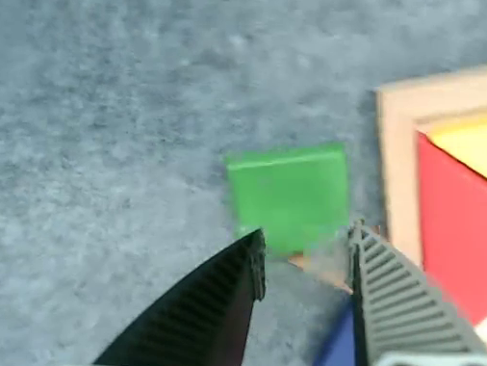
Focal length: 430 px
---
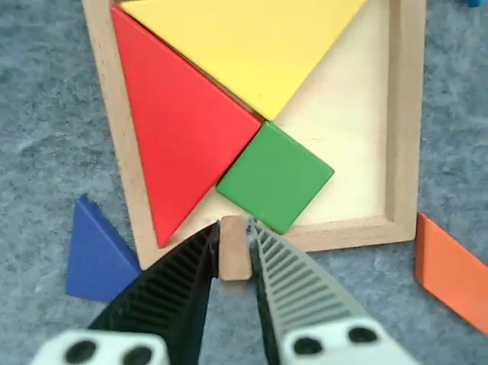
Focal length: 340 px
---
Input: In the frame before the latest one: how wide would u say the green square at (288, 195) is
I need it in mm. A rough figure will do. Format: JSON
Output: {"answer_mm": 37}
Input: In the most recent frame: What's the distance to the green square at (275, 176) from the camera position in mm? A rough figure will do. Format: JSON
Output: {"answer_mm": 141}
